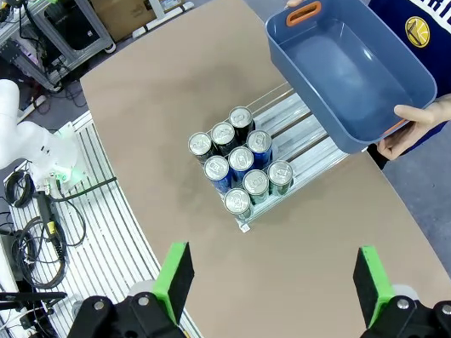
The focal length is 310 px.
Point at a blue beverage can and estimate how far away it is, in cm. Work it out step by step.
Position in the image: (260, 142)
Endpoints: (250, 149), (271, 149)
Size in pixels = 271 - 250 = 21 px
Real size ≈ 4.4 cm
Depth = focal length · real size / size in pixels = 310 · 4.4 / 21 = 65.0 cm
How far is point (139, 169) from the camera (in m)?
0.766
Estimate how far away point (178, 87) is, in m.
0.826
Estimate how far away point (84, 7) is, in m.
1.405
